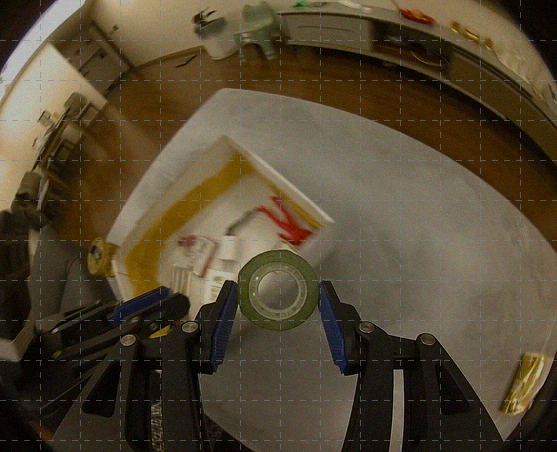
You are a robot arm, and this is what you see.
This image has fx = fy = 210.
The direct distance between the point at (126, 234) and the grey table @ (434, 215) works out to 71 cm.
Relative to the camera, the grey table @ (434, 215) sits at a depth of 30 cm.
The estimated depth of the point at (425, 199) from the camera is 31 cm.
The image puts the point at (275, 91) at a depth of 123 cm.
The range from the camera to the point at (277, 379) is 29 cm.
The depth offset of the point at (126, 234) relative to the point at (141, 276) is 14 cm.
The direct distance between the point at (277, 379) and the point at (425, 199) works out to 40 cm.
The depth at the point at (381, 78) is 103 cm.
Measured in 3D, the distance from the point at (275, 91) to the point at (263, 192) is 119 cm.
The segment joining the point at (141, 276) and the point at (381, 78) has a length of 161 cm.
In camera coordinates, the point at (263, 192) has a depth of 40 cm.
